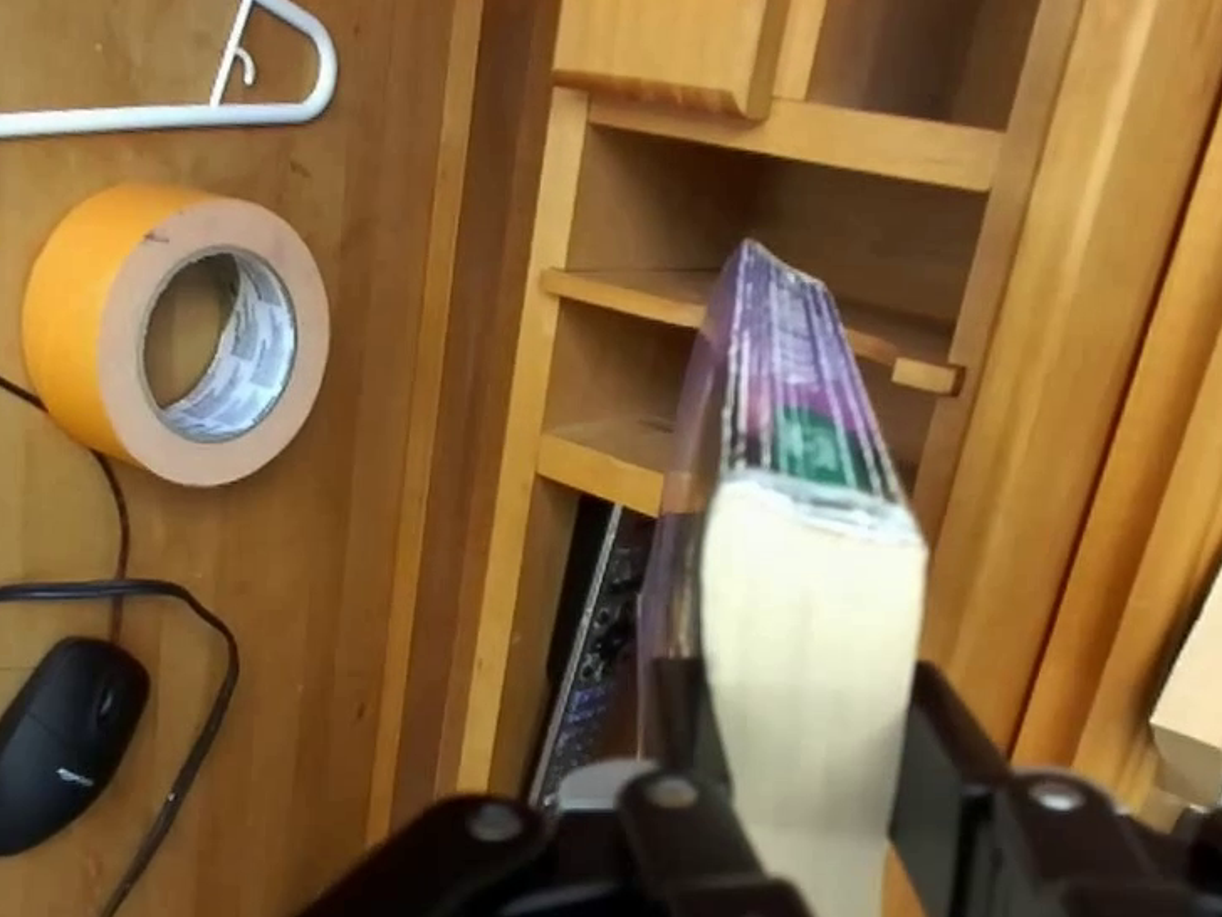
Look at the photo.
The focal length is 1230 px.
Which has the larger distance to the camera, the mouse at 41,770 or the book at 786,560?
the mouse
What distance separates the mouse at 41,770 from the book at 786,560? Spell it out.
forty-six centimetres
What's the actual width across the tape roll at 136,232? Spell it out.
twelve centimetres
